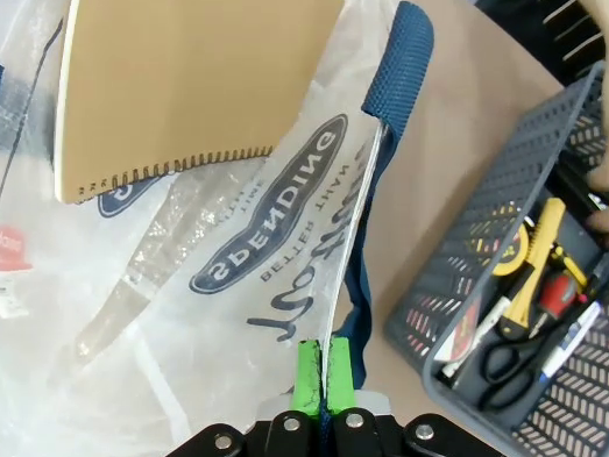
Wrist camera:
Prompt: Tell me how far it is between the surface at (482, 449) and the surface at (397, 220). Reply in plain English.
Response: approx 30.7 centimetres

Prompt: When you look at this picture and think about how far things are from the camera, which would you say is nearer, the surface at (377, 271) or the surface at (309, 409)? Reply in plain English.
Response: Closer: the surface at (309, 409)

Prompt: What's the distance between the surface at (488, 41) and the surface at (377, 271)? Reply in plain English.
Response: ~27.4 centimetres

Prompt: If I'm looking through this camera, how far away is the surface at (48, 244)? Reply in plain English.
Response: The depth is 32.7 centimetres.

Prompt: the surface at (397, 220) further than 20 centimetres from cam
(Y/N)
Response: Y

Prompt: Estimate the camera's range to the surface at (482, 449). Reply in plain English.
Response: Looks like 8.1 centimetres.

